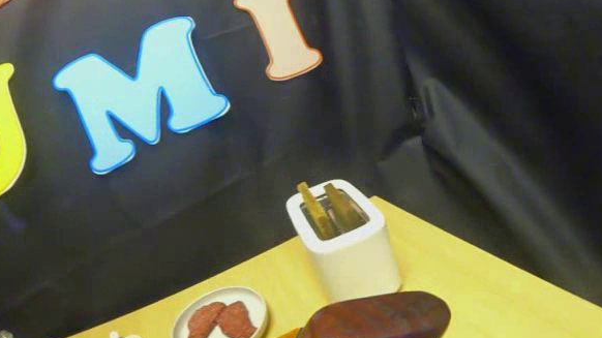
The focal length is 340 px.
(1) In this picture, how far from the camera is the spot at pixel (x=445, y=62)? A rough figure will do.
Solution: 82 centimetres
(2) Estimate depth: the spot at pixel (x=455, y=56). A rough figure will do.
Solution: 78 centimetres
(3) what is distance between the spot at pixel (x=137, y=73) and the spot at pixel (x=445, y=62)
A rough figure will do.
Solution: 80 centimetres
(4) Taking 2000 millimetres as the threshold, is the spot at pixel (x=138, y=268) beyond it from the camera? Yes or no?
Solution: no
